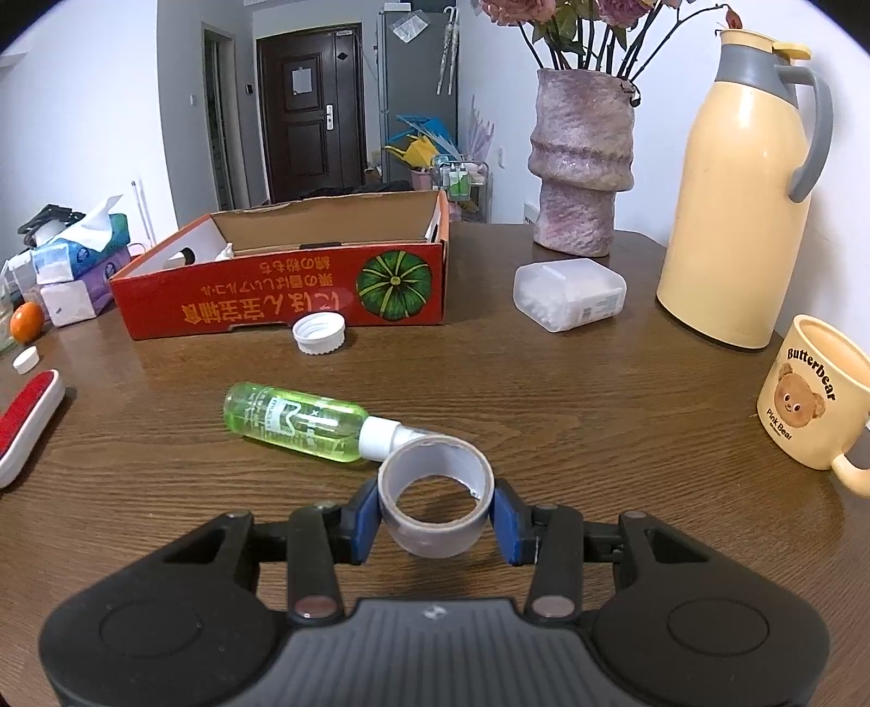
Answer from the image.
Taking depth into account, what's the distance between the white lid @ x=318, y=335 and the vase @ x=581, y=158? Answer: 361 millimeters
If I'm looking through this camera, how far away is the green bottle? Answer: 200 millimeters
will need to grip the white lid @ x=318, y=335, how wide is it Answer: 40 millimeters
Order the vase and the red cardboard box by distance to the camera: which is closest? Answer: the red cardboard box
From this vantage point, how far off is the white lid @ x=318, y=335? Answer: 300 millimeters
